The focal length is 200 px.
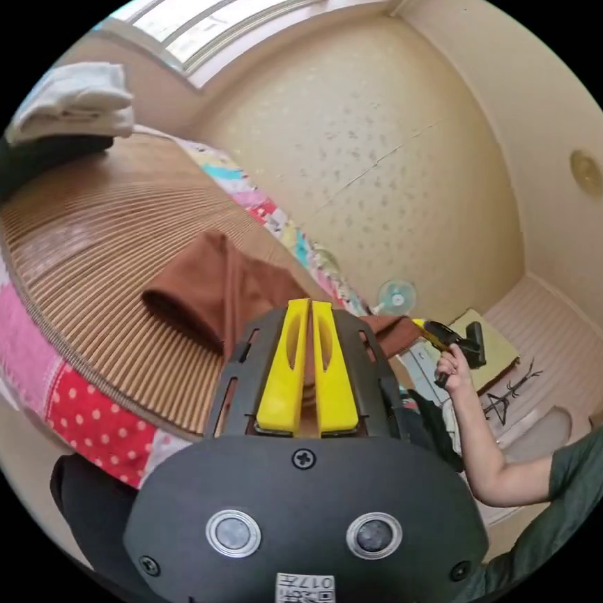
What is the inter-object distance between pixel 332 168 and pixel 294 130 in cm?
44.6

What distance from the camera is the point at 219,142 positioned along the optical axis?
1240mm

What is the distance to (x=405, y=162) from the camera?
1.307 m

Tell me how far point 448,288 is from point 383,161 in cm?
160.8

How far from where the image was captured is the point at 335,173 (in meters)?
1.408

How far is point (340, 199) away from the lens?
59.84 inches

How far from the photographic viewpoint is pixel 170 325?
0.730 ft

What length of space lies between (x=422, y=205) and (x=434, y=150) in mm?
563

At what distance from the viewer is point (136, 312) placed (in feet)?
0.614

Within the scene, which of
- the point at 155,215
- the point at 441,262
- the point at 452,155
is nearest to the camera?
the point at 155,215

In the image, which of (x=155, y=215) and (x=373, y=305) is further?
(x=373, y=305)

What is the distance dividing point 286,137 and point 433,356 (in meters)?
2.839

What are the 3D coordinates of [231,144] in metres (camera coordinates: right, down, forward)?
(-0.597, -1.288, 1.260)

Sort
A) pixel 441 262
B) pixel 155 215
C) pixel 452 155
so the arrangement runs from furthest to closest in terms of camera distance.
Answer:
1. pixel 441 262
2. pixel 452 155
3. pixel 155 215

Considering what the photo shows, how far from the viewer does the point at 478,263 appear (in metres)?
1.743

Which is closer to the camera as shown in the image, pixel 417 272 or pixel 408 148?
pixel 408 148

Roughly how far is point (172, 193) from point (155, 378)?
0.474 meters

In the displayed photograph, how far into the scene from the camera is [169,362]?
189mm

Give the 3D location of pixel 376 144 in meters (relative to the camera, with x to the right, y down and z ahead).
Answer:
(0.605, -1.312, 1.251)

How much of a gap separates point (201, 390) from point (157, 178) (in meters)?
0.537

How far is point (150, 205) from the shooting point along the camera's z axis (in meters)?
0.310

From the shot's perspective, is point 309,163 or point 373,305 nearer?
point 309,163

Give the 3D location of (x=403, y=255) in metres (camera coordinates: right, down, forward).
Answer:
(1.012, -0.462, 1.756)
